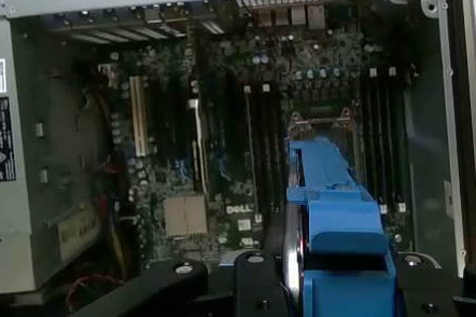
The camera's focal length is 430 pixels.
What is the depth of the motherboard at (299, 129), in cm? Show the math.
Physical size ≈ 31.9 cm
Edges: (115, 144), (403, 122)
Apparent size = √((403 - 115)² + (144 - 122)²) = 289 px
Depth = focal length × physical size / apparent size = 430 × 31.9 / 289 = 47.5 cm
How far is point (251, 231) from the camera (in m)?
0.473
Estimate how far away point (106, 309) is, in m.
0.089
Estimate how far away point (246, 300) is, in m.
0.093
